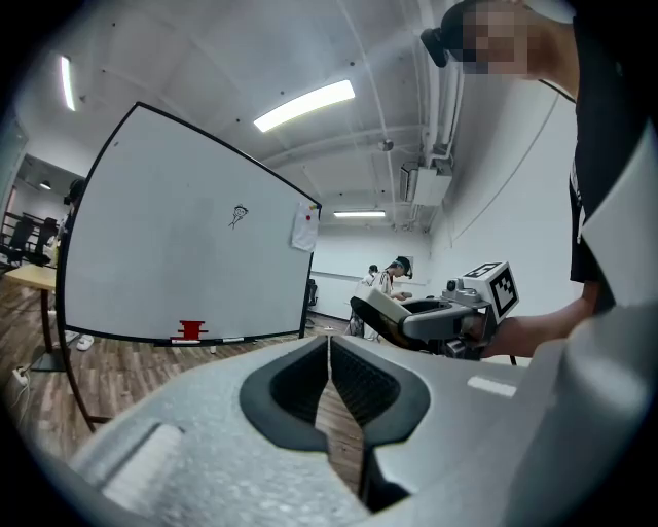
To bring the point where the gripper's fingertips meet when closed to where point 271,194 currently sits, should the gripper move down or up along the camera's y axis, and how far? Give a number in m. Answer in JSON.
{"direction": "up", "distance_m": 0.460}

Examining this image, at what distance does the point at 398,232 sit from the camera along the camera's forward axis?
4.619 m

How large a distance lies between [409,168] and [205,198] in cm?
278.5

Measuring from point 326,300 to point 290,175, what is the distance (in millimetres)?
3924

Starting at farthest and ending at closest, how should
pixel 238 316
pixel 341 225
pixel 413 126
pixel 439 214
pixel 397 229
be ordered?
pixel 341 225
pixel 397 229
pixel 439 214
pixel 413 126
pixel 238 316

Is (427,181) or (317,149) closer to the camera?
(427,181)

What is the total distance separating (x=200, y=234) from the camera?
575 millimetres

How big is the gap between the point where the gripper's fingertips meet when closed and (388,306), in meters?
0.103

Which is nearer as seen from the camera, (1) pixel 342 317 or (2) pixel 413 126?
(2) pixel 413 126

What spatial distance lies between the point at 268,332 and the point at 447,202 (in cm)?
388.4

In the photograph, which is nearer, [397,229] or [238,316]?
[238,316]

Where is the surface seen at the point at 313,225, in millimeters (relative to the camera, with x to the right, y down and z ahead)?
(-121, -263, 1118)

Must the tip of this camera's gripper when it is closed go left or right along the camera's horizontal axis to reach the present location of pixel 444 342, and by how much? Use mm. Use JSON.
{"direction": "right", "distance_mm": 170}

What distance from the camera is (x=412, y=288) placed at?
4253 mm

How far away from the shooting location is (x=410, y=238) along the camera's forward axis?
4470mm

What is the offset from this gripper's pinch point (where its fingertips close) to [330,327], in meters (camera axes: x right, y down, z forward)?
(0.021, 1.745, 3.913)

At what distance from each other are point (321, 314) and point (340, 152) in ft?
15.187

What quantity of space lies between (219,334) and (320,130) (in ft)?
10.828

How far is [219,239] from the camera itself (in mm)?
643

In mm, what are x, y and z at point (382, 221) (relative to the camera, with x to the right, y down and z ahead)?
(1665, -1246, 4609)

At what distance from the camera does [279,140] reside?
2773 millimetres

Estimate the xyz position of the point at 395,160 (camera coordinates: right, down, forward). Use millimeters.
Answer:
(1228, -1900, 2467)

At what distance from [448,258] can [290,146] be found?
13.490 feet

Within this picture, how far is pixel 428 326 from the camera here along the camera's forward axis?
0.539 ft

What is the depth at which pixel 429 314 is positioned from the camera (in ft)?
0.550

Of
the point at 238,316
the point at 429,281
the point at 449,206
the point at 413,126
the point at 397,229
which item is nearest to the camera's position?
the point at 238,316

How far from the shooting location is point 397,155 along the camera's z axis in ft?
7.718
